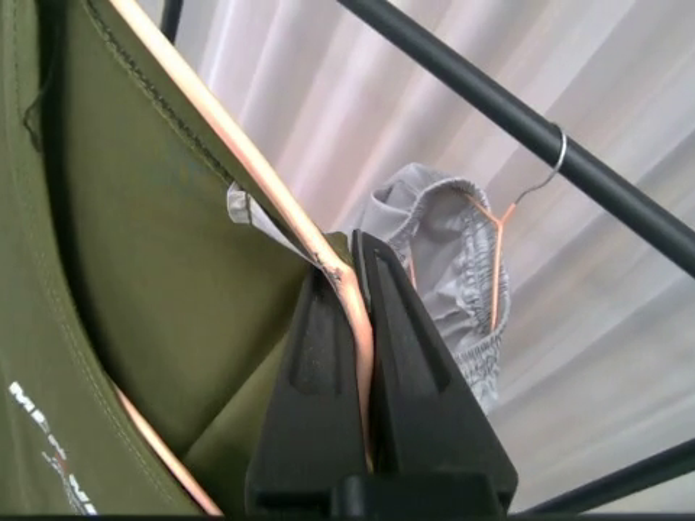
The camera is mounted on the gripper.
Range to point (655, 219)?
349 mm.
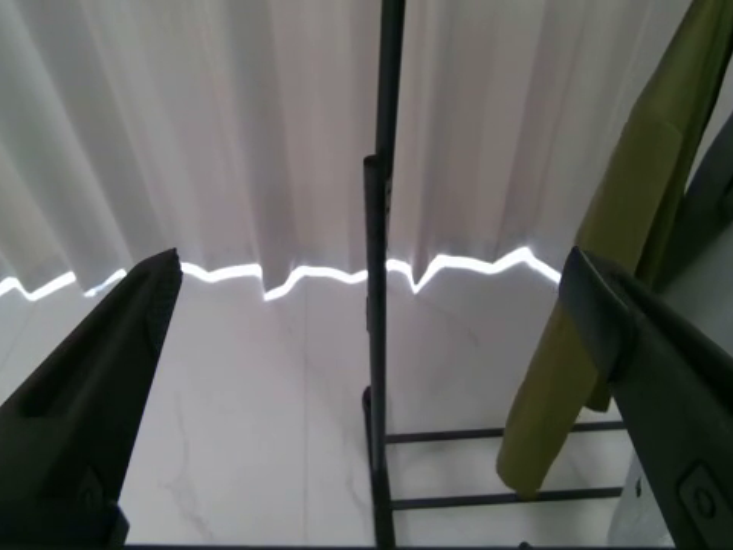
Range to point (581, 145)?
753 mm.
